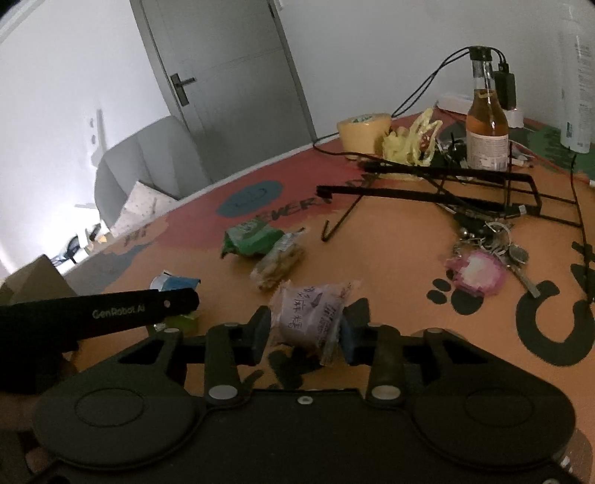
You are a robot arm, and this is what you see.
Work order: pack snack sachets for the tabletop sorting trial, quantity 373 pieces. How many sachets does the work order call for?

373 pieces

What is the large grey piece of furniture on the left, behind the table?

Chair

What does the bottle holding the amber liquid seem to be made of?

It seems to be made of clear glass.

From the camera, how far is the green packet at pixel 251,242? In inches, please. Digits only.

9.1

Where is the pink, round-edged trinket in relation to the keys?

The pink trinket is right next to the keys on the table.

